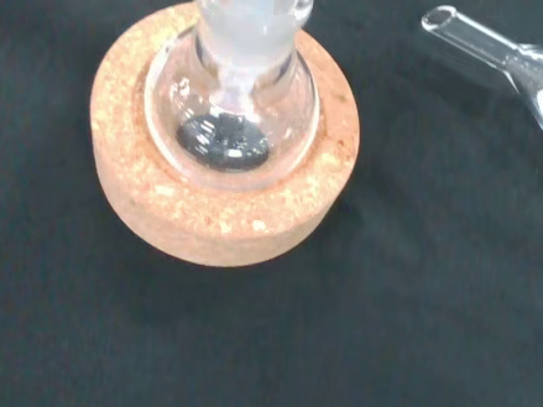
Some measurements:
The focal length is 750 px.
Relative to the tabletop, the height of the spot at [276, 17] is 3 in.
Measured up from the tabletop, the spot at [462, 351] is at 0 in.
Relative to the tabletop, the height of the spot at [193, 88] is 2 in.
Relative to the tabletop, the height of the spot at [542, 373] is 0 in.
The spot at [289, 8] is 3 in above the tabletop.
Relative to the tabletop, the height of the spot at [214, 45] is 3 in.
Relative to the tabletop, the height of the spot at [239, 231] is 1 in.
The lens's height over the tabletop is 9 in.
